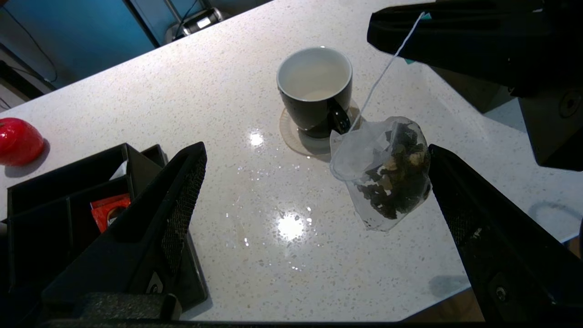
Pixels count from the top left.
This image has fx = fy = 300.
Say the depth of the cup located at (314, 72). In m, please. 0.369 m from the camera.
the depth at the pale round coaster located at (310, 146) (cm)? It's roughly 41.5 cm from the lens.
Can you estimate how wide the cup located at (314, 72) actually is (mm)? The cup located at (314, 72): about 84 mm.
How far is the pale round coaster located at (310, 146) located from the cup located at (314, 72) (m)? I'd say 0.101 m.
